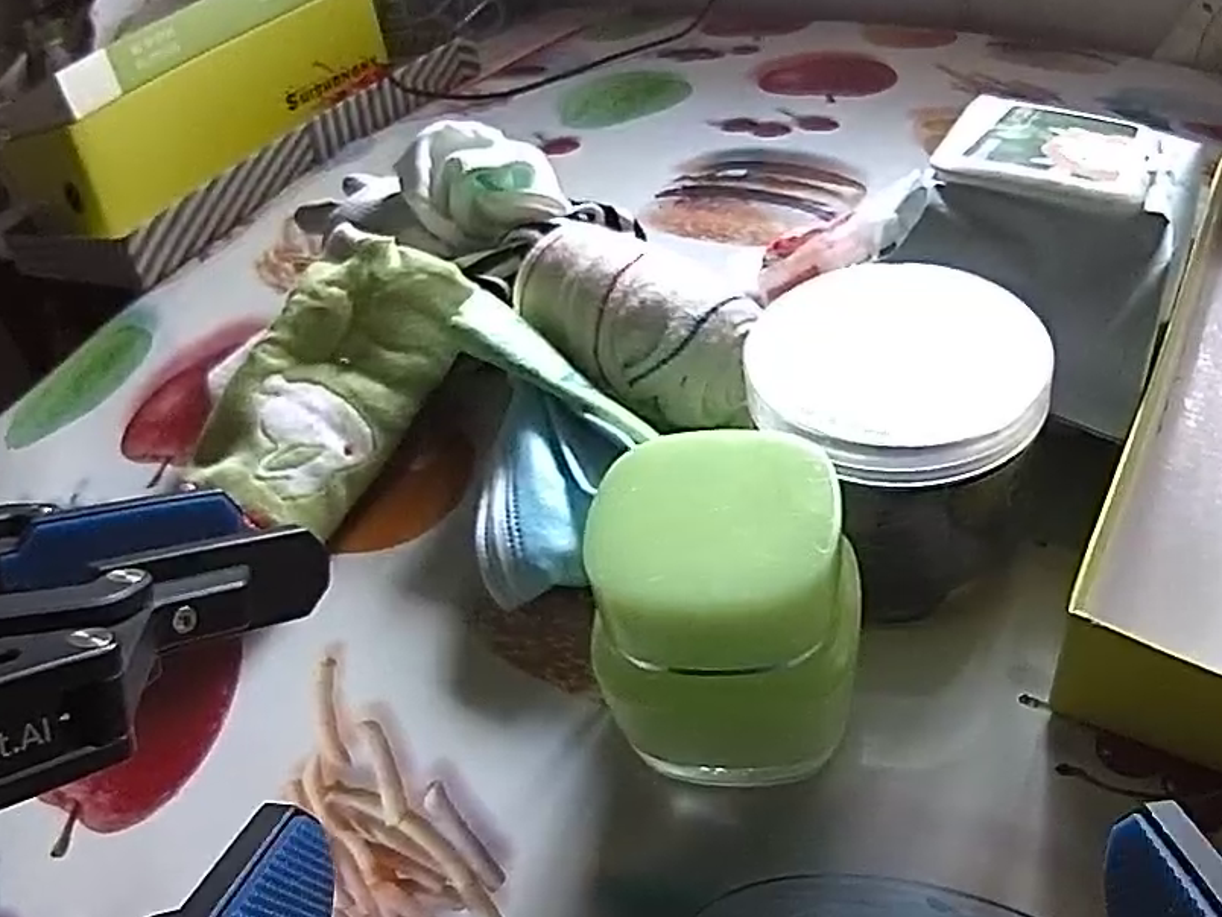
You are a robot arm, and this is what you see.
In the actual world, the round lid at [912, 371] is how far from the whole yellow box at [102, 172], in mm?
Approximately 536 mm.

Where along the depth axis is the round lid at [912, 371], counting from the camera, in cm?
About 19.7 cm.

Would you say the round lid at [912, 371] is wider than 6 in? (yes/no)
No.

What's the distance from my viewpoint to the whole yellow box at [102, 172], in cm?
Looks like 46.0 cm.

